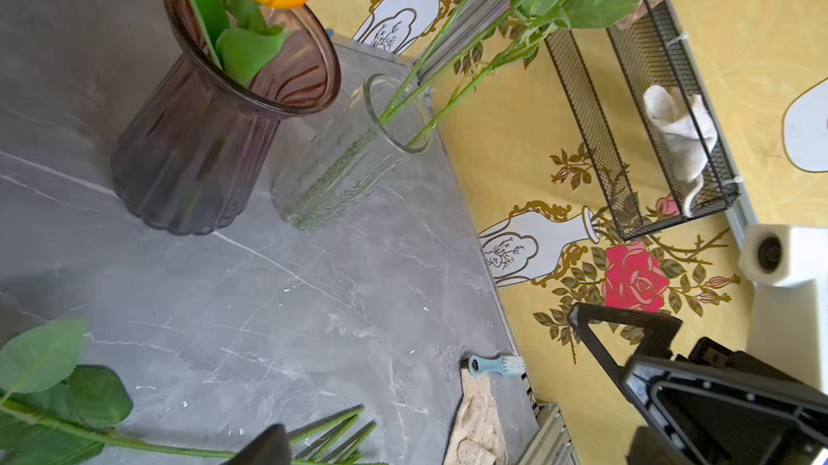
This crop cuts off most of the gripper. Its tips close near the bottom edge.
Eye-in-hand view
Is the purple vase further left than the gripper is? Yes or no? yes
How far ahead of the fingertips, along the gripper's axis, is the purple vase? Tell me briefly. Roughly 19.9 centimeters ahead of the tips.
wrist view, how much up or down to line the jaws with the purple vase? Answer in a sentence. Offset is 2.6 centimeters up.
